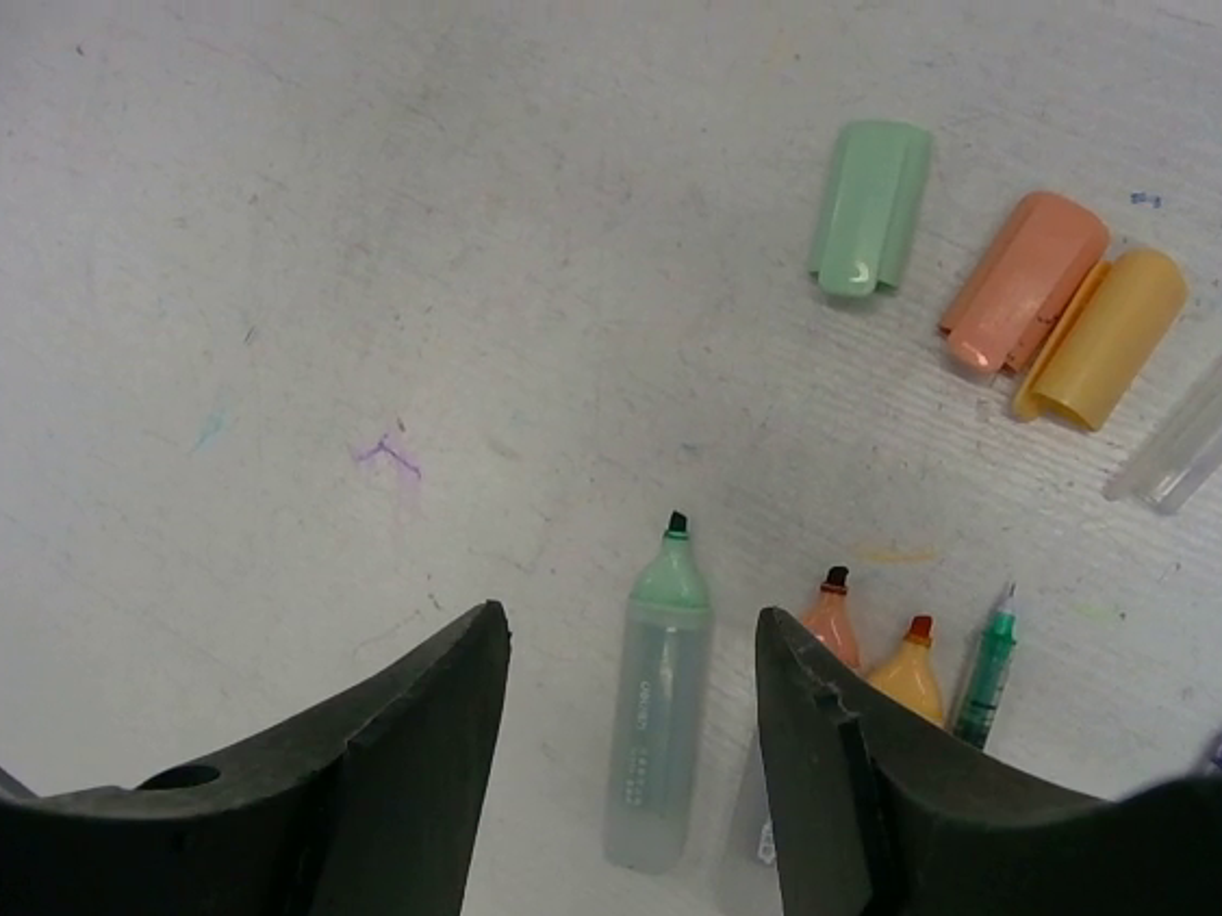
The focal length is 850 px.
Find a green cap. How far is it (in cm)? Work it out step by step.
Pixel: (871, 207)
Edge pixels: (850, 298), (890, 120)
Apparent size = √((890 − 850)² + (298 − 120)²) = 182 px
True size ≈ 4.5 cm
Depth = focal length × true size ÷ apparent size = 850 × 4.5 ÷ 182 = 21.0 cm
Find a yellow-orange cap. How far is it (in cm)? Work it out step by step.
Pixel: (1099, 337)
Edge pixels: (1061, 316), (1140, 366)
Apparent size = √((1140 − 1061)² + (366 − 316)²) = 93 px
True size ≈ 2.1 cm
Depth = focal length × true size ÷ apparent size = 850 × 2.1 ÷ 93 = 19.2 cm
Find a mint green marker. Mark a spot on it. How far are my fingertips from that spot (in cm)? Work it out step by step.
Where the fingertips would meet: pixel (628, 628), depth ≈ 14.9 cm
Mint green marker: pixel (660, 717), depth ≈ 25.1 cm
Ahead = object depth − fingertip depth = 25.1 − 14.9 = 10.2 cm
Right of the fingertips ≈ 0.5 cm
Down from the fingertips ≈ 3.8 cm
Distance = √(ahead² + right² + down²) = √(10.2² + 0.5² + 3.8²) = 10.9 cm
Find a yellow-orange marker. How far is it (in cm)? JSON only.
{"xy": [912, 669], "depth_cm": 21.9}
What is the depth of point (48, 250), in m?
0.310
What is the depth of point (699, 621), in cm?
24.2
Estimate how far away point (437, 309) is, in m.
0.265
